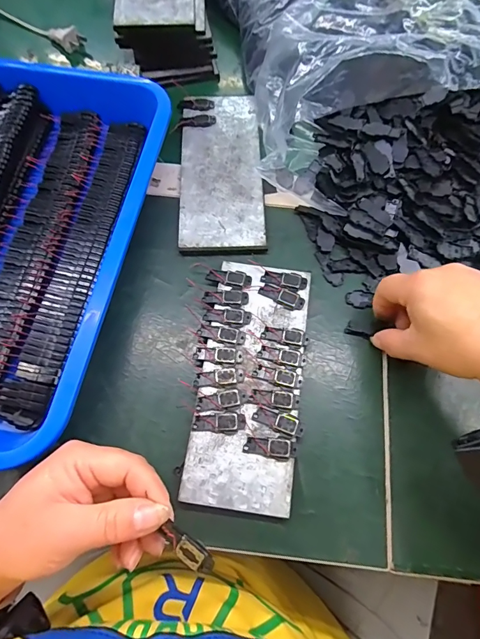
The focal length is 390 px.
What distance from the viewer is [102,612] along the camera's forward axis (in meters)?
0.283

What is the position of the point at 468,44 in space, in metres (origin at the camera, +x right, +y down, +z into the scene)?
(0.189, -0.229, 0.326)

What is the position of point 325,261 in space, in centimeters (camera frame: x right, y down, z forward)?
(7.8, -5.3, 35.9)

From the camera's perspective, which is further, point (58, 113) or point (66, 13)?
point (66, 13)

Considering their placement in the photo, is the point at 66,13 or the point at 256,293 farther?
the point at 66,13

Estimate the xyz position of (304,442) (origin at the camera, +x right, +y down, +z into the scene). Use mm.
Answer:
(49, 93, 298)

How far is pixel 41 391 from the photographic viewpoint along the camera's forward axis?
0.297 meters

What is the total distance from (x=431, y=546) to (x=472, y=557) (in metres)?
0.028

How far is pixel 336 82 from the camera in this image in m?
0.319

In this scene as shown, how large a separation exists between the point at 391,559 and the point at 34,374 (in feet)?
0.971

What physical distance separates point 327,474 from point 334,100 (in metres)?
0.298

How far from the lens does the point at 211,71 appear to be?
0.450 metres

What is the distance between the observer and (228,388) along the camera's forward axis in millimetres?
306

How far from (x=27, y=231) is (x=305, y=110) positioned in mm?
258

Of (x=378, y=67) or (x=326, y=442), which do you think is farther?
(x=378, y=67)

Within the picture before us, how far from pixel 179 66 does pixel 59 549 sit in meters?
0.468

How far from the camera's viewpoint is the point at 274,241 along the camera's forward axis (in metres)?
0.367

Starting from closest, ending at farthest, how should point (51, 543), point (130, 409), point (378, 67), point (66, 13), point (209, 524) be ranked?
point (51, 543)
point (209, 524)
point (130, 409)
point (378, 67)
point (66, 13)

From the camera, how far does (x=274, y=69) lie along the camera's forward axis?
363mm

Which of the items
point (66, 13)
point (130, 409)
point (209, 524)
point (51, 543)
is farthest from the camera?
point (66, 13)

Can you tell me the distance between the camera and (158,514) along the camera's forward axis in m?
0.216

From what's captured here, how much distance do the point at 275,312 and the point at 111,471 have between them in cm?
17.7

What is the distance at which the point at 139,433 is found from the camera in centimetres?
30.3
